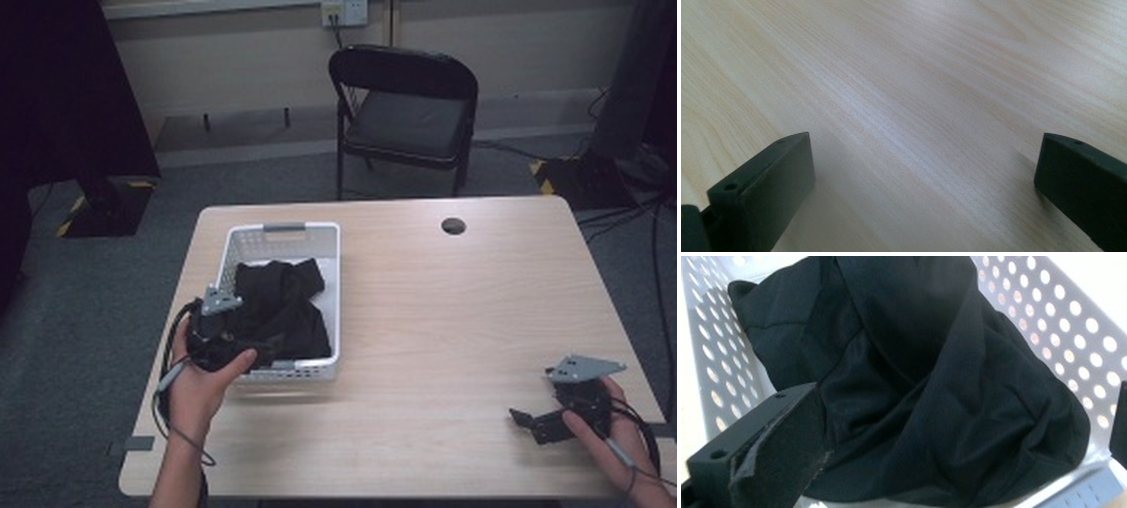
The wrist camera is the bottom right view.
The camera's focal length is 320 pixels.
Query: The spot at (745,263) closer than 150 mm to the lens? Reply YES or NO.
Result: NO
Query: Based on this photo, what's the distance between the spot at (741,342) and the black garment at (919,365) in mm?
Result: about 141 mm
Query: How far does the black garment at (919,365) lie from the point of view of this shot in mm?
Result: about 166 mm
